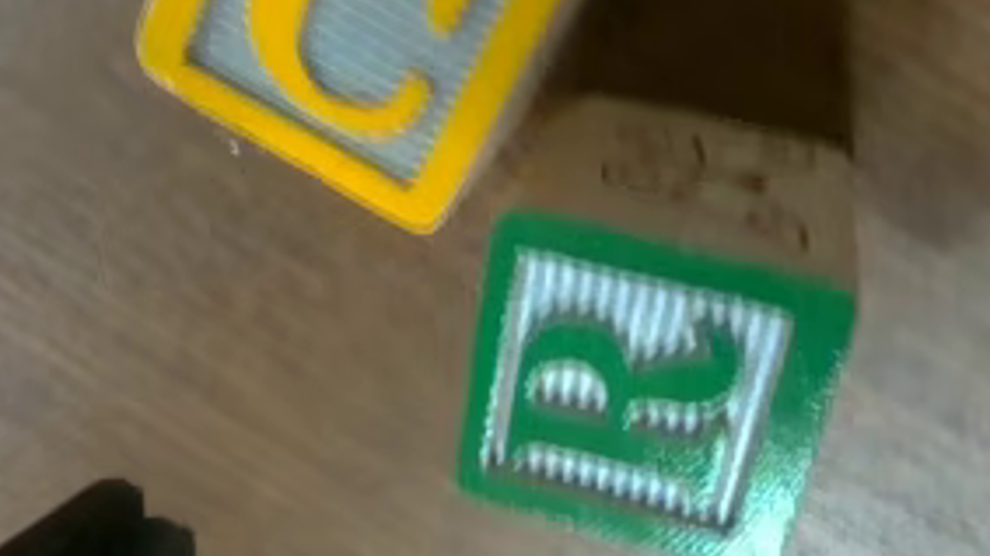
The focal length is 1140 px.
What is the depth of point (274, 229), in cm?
13.5
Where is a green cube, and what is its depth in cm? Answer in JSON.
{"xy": [666, 323], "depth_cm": 9.2}
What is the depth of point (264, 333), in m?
0.140
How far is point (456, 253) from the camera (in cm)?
13.0
